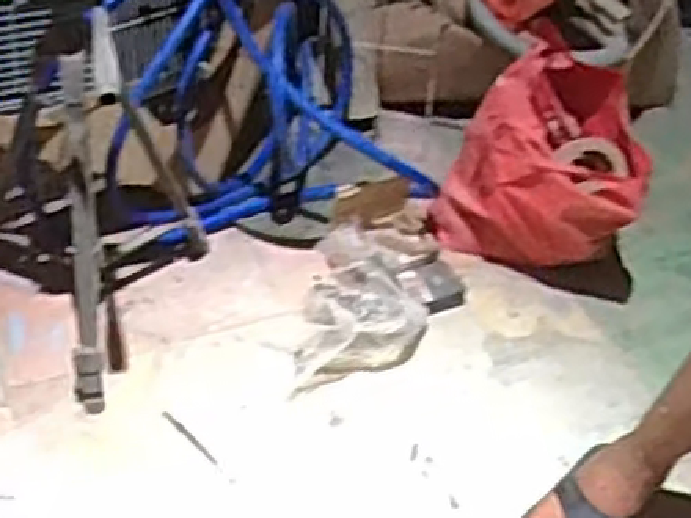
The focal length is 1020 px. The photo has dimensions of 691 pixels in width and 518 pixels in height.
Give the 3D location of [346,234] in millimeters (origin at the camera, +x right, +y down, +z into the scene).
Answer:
(1, -33, 1372)

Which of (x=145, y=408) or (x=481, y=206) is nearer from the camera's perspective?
(x=145, y=408)

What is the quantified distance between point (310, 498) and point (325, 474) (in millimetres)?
43

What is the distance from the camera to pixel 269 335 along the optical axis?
135.1 centimetres

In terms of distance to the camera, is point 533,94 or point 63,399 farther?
point 533,94

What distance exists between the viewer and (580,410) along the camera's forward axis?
53.09 inches

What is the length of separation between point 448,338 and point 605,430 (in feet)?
0.768

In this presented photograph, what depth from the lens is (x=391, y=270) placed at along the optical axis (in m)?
1.416

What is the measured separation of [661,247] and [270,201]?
2.020 feet

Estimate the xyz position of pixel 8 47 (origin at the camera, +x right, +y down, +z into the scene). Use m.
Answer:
(-0.417, -0.262, 1.232)

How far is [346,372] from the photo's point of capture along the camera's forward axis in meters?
1.304

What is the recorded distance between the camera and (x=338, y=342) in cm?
128.3

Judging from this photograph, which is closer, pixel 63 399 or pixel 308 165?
pixel 63 399

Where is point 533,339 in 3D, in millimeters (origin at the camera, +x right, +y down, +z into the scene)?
(256, 111, 1425)

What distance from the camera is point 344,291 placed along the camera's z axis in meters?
1.299

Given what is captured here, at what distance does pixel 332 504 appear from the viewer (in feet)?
3.923

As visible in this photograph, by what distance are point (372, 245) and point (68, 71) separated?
51.0 centimetres

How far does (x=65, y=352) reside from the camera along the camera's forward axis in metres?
1.283

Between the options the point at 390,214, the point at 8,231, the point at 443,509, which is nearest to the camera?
the point at 443,509

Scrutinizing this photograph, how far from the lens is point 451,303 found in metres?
1.429

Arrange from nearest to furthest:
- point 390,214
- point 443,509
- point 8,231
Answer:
1. point 443,509
2. point 8,231
3. point 390,214

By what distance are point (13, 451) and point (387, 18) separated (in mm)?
966

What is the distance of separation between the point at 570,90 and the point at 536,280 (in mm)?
268
